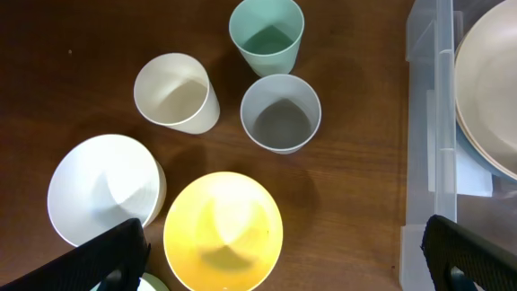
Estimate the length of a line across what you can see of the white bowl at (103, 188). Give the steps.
True size ≈ 12.1 cm
Edges: (47, 202), (161, 169)
Apparent size = √((161 − 47)² + (202 − 169)²) = 119 px
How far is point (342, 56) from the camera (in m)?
0.383
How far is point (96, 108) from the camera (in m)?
0.381
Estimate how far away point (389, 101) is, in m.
0.365
